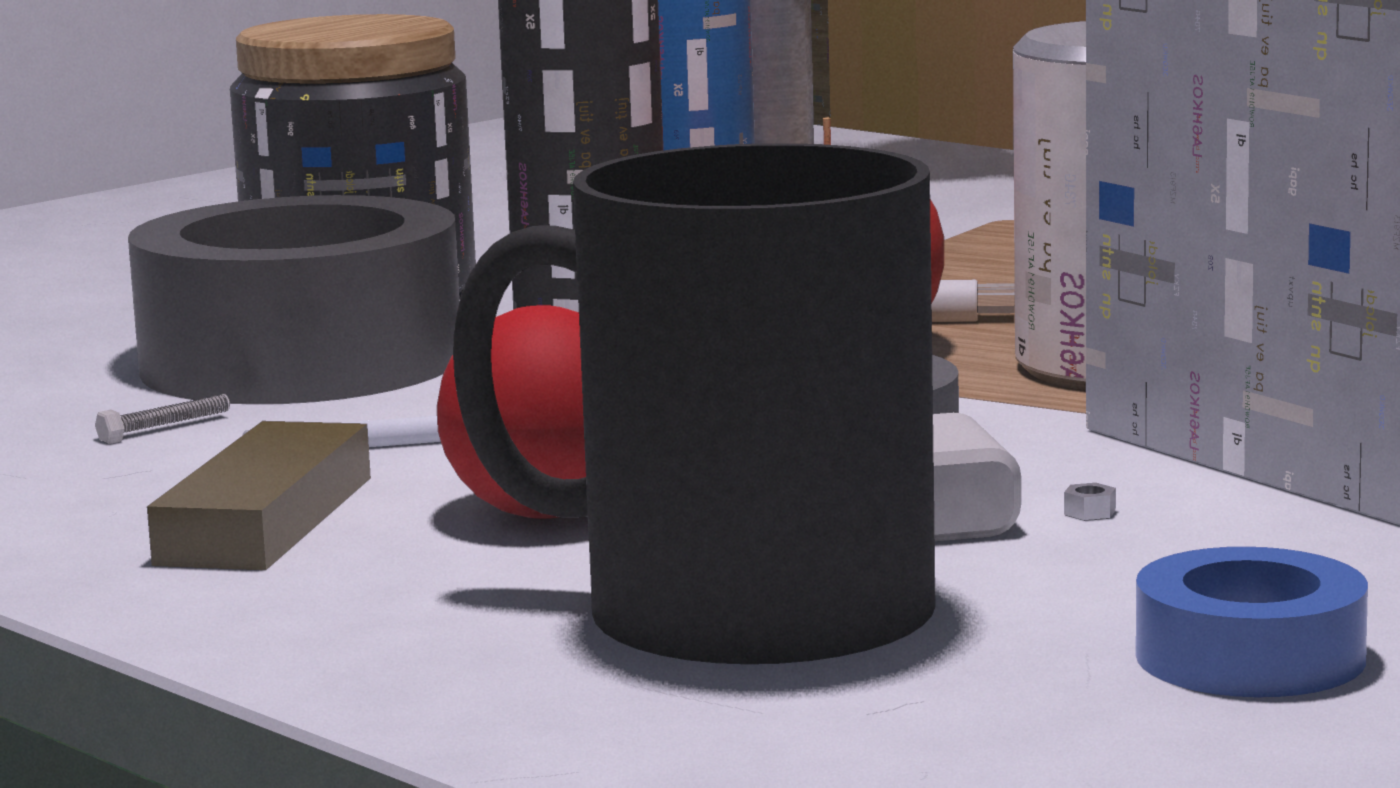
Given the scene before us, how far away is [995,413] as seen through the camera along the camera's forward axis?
920mm

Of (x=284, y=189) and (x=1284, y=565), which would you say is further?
(x=284, y=189)

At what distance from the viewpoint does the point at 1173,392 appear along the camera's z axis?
2.823 ft

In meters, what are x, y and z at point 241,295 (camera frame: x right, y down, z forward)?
(-0.148, -0.032, 0.952)

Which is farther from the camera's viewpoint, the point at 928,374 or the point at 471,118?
the point at 471,118

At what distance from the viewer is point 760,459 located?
69.3 centimetres

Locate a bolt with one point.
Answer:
(159, 416)

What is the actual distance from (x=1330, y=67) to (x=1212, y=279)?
79 mm

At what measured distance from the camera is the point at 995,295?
1031mm

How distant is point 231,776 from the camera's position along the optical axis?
69.5cm

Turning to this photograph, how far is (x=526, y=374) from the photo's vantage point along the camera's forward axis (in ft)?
2.612

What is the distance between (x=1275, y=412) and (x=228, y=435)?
1.064 ft

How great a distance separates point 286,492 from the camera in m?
0.803

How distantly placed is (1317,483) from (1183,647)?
0.154 meters

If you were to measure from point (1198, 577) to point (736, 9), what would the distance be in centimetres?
39.3

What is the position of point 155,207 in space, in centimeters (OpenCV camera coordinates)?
(-24.0, -8.2, 130.2)

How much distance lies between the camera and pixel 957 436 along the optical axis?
803mm

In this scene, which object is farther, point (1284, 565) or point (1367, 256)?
point (1367, 256)
